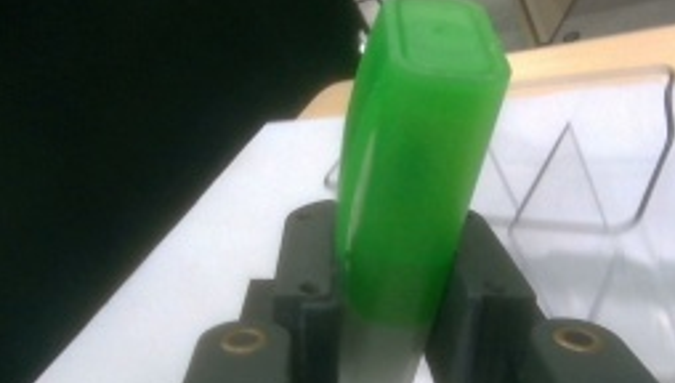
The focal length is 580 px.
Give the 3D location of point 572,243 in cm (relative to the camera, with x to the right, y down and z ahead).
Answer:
(7.6, 1.7, 18.8)

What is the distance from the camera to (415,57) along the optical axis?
0.233 feet

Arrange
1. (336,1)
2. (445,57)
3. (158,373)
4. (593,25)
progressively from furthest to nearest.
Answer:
(593,25) → (336,1) → (158,373) → (445,57)

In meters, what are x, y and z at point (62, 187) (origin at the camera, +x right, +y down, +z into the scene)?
(-0.564, -0.008, 1.174)

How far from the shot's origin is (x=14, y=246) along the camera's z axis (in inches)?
43.84

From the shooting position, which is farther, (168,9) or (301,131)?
(168,9)

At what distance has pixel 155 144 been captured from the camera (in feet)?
4.285

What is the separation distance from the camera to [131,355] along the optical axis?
41.8 cm

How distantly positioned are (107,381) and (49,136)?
899 millimetres

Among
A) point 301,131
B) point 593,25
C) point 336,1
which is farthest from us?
point 593,25

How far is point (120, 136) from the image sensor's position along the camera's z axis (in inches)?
49.51

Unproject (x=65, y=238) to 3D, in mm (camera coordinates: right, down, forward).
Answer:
(-560, 96, 1174)

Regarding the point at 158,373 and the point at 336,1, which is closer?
the point at 158,373

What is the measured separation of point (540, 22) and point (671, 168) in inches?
69.35

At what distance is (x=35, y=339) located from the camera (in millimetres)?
1131

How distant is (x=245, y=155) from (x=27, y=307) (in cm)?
79.3

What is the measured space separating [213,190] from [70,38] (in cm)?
83.1

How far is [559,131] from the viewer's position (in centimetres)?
23.5

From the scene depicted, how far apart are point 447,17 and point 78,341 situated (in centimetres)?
48.1

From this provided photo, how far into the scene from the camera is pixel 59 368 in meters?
0.454

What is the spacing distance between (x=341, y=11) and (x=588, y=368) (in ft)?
4.826

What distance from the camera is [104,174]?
123.1 centimetres

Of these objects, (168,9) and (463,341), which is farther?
(168,9)
